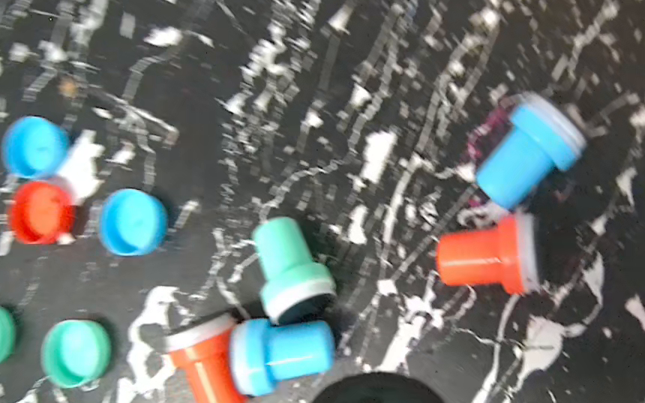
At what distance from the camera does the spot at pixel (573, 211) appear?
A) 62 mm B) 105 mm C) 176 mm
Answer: C
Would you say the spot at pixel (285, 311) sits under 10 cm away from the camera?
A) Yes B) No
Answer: B
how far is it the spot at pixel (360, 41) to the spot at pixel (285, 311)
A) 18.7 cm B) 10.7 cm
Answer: B
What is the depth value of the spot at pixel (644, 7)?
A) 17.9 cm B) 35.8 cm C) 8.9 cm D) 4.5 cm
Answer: A
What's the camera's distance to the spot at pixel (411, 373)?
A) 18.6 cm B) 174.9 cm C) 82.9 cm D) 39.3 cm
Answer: A
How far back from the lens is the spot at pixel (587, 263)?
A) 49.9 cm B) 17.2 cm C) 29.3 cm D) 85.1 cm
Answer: B
